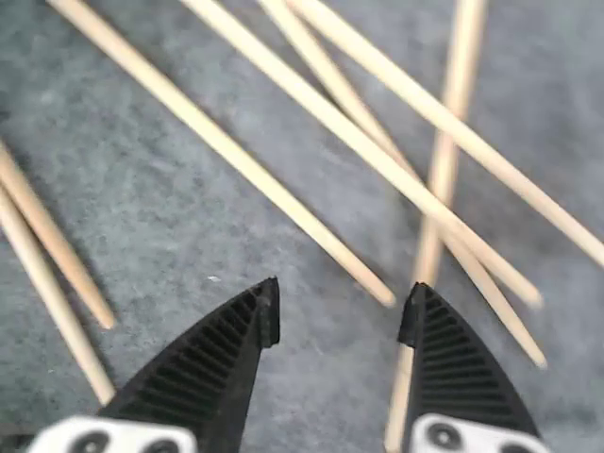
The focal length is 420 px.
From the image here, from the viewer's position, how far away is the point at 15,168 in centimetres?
13.0

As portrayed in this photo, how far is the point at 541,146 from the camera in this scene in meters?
0.142

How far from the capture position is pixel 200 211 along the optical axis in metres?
0.140

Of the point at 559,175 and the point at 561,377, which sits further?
the point at 561,377

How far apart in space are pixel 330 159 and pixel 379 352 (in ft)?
0.252

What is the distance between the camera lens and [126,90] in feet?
0.415

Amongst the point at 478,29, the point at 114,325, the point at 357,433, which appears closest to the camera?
the point at 478,29

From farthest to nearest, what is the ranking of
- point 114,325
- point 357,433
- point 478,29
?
point 357,433 > point 114,325 > point 478,29

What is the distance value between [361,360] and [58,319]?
0.109 m

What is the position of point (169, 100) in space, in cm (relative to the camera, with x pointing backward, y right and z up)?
(-12.7, -4.2, 3.8)

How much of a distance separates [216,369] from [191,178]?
0.216ft

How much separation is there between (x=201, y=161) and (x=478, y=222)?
0.315ft

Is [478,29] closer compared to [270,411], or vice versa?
[478,29]

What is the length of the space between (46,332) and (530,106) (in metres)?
0.181

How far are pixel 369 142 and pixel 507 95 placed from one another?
4.8 centimetres

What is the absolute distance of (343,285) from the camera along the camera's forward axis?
0.499 feet

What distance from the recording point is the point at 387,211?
145 millimetres

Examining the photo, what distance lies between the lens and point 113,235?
0.140m

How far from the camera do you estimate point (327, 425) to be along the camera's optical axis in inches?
6.77

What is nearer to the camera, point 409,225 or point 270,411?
point 409,225

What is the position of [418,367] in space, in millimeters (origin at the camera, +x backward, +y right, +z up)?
(-93, 23, -31)

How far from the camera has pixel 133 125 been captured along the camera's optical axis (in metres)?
0.130

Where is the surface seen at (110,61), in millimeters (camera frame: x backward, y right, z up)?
(-124, -58, 48)
